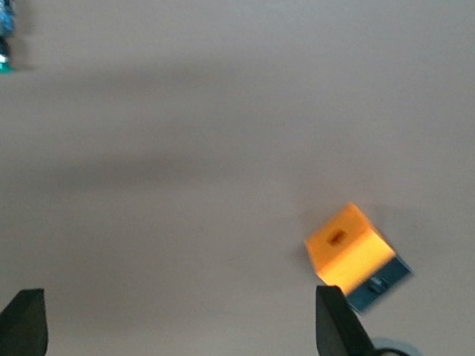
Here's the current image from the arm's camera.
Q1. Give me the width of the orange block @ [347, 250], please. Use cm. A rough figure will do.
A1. Just about 7 cm.

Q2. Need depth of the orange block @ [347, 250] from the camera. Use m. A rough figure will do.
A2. Close to 0.46 m.

